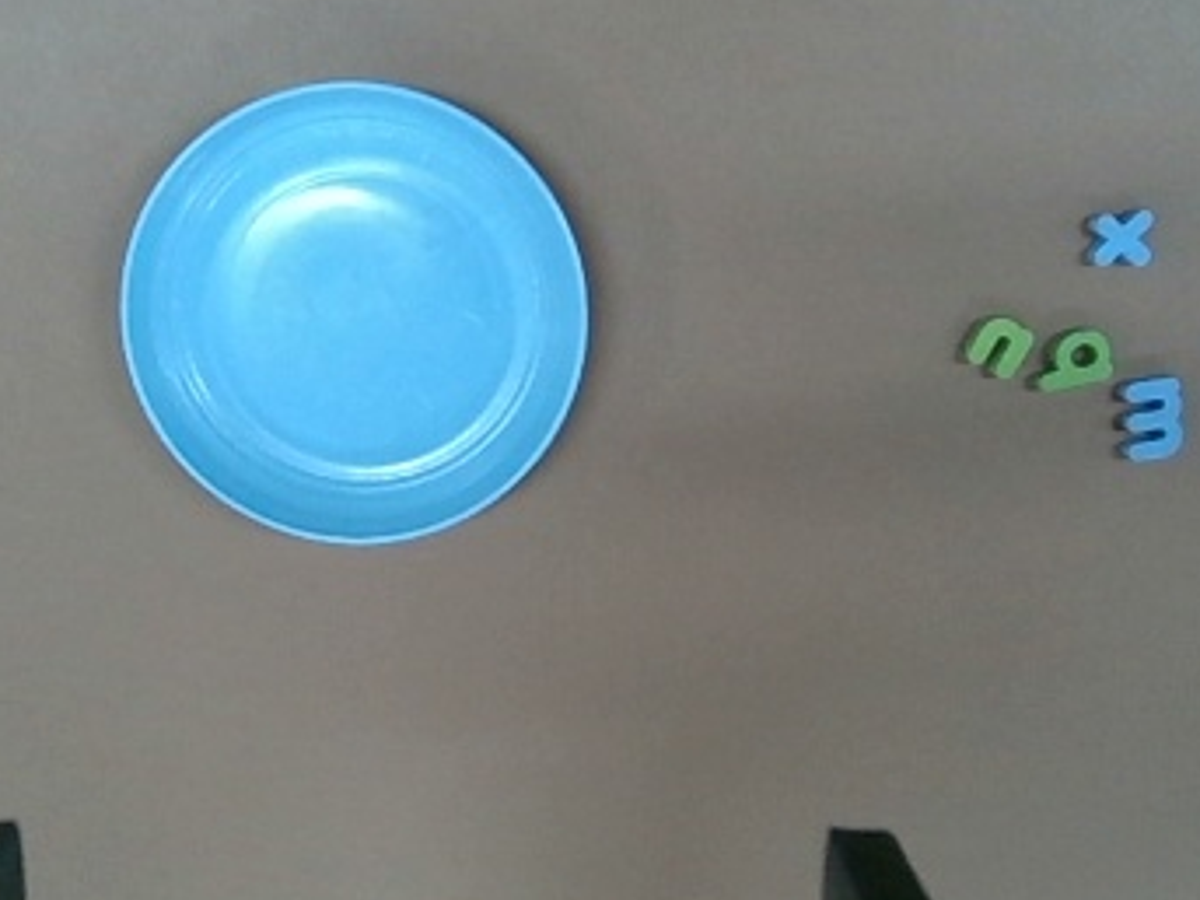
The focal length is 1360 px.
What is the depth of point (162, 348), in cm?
59.3
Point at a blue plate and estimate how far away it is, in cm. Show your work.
Position in the image: (351, 271)
Edge pixels: (120, 311), (586, 311)
Size in pixels = 586 - 120 = 466 px
Physical size: about 20.0 cm
Distance from the camera = focal length * physical size / size in pixels = 1360 * 20.0 / 466 = 58.4 cm
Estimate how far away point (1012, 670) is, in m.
0.637
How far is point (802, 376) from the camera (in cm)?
60.8
